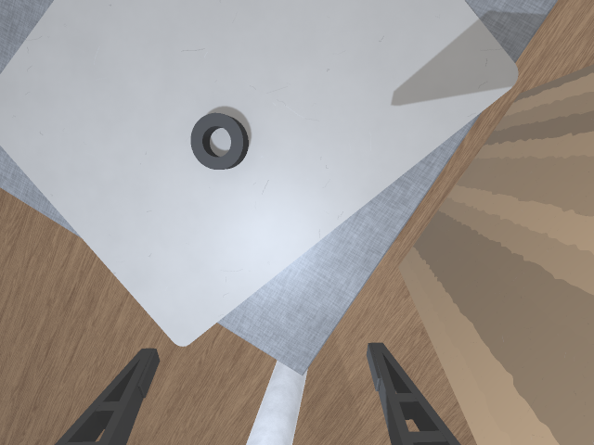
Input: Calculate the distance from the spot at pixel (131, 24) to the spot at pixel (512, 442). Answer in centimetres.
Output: about 69.8 cm
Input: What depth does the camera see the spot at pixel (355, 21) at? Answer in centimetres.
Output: about 32.4 cm
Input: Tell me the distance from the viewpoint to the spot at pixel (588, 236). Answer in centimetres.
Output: about 51.6 cm
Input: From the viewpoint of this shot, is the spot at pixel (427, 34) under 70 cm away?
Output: yes
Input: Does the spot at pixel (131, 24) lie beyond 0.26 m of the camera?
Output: yes
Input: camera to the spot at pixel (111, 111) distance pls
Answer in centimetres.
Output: about 38.2 cm
